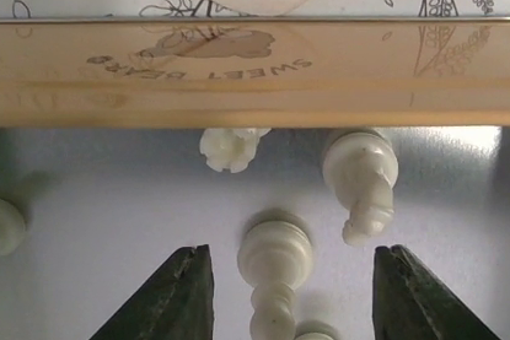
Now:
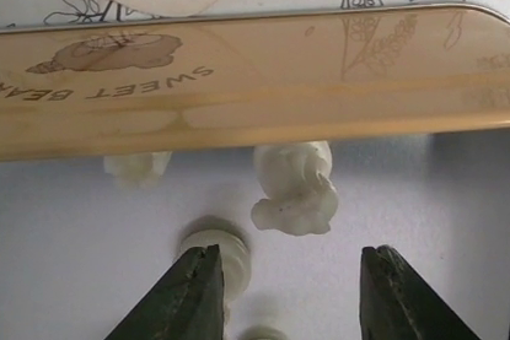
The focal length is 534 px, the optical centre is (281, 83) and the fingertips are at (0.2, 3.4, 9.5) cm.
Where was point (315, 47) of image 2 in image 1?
[391, 50]
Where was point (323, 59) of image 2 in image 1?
[398, 61]
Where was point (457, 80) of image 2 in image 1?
out of view
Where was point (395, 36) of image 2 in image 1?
[467, 44]
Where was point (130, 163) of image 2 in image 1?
[224, 146]
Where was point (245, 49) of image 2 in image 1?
[324, 48]
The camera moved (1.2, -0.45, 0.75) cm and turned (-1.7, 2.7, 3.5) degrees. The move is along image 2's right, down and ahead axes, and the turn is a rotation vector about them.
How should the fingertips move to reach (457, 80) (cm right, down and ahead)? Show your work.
Same point in image 1: out of view, so can't triangulate
Estimated depth ≈ 7.7 cm
Right of the camera = (x − centre x) × depth / focal length = (457 − 281) × 7.7 / 534 = 2.5 cm
Down from the camera = (y − centre y) × depth / focal length = (80 − 83) × 7.7 / 534 = 0.0 cm
From the fingertips = (right, down, depth) − fingertips = (2.5, 0.0, 7.7) − (0.2, 3.4, 9.5) = (2.3, -3.4, -1.8) cm
Between the fingers? no
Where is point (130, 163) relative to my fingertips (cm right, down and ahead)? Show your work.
Same point in image 1: (224, 146)
Lens distortion: small
Without the rotation = (224, 146) rotated by (1.7, -2.7, -3.5) degrees = (202, 134)
Disparity in x = 202 − 130 = 72 px
Pixels from centre = 202 − 281 = -79 px
Depth = (focal length × move right − pixels from centre × move ahead) / disparity = (534 × 1.2 − (-79) × 0.75) / 72 = (640.8 − (-59.25)) / 72 = 700.05 / 72 = 9.7 cm
Right of the camera = (x − centre x) × depth / focal length = (130 − 281) × 9.7 / 534 = -2.7 cm
Down from the camera = (y − centre y) × depth / focal length = (163 − 83) × 9.7 / 534 = 1.5 cm
From the fingertips = (right, down, depth) − fingertips = (-2.7, 1.5, 9.7) − (0.2, 3.4, 9.5) = (-2.9, -1.9, 0.2) cm
Between the fingers? maybe
